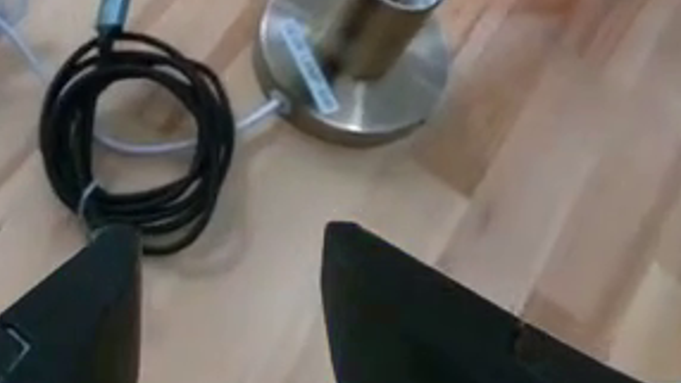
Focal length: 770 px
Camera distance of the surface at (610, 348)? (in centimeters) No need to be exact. 40 cm
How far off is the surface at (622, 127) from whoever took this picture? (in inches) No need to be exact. 18 in
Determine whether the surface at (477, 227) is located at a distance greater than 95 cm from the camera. No
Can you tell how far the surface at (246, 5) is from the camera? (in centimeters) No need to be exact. 40 cm
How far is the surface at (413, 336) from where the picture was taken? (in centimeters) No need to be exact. 8 cm
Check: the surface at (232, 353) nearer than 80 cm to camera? Yes
